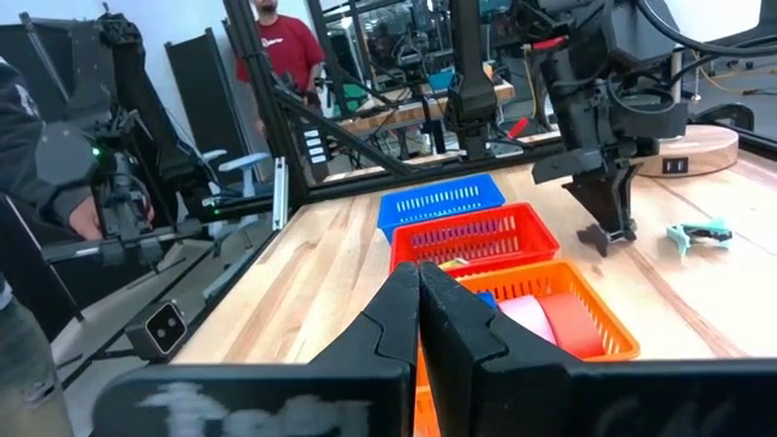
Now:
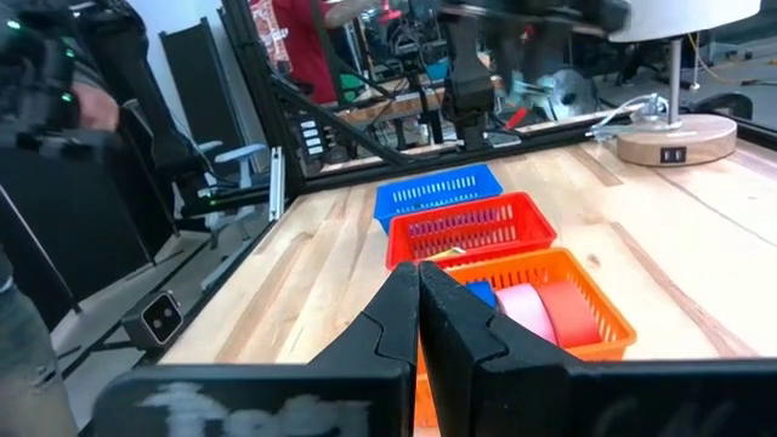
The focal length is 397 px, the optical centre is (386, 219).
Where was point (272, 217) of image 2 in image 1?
[276, 227]
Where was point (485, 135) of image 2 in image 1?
[487, 145]
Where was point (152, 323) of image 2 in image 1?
[156, 333]
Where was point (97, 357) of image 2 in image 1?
[98, 366]
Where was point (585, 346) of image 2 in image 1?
[588, 357]
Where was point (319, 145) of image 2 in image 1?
[322, 153]
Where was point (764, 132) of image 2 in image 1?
[765, 143]
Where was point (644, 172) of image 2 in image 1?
[646, 183]
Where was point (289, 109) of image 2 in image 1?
[292, 119]
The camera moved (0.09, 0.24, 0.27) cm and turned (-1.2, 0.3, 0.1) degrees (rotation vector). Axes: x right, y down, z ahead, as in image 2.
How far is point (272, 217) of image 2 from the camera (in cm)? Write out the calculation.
Match in image 1: (276, 227)
Lens distortion: small
Corrected for the turn = (276, 227) rotated by (1.2, -0.3, -0.1) degrees = (274, 219)
Parallax in x = 274 - 272 = 2 px, too small to triangulate
Depth by eye: about 72.2 cm
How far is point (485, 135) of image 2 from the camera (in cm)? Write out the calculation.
Match in image 1: (487, 145)
Lens distortion: small
Corrected for the turn = (487, 145) rotated by (1.2, -0.3, -0.1) degrees = (485, 136)
Parallax in y = 136 - 135 = 1 px, too small to triangulate
Depth by eye: about 75.2 cm
